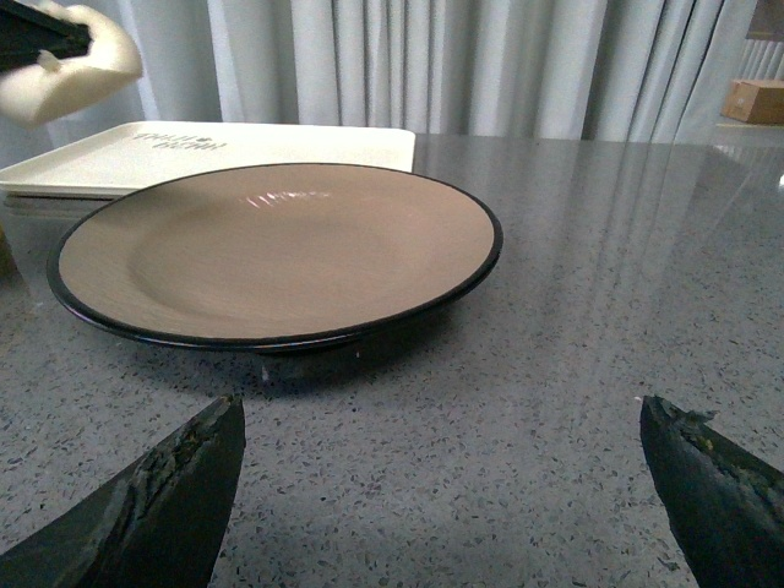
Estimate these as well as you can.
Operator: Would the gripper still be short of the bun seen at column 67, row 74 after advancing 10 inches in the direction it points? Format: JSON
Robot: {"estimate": false}
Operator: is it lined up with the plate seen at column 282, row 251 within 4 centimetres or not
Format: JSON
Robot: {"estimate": false}
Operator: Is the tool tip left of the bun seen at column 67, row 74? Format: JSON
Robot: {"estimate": false}
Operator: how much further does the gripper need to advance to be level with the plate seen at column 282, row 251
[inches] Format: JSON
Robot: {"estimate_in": 7.6}
